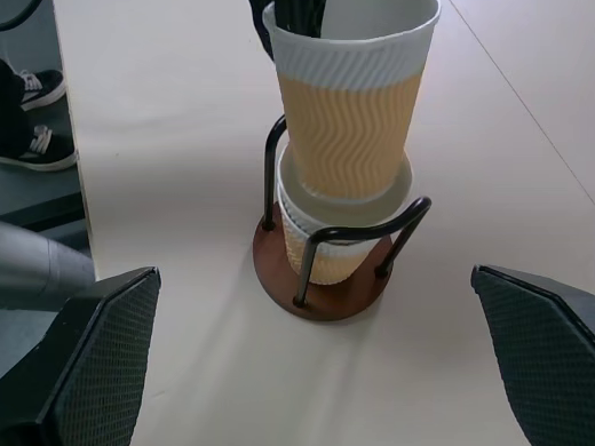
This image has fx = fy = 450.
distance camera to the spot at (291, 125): 21 centimetres.
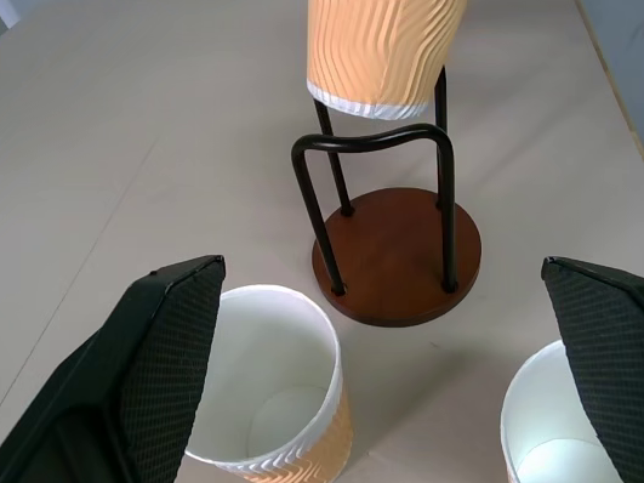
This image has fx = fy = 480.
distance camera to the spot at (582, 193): 30 centimetres.
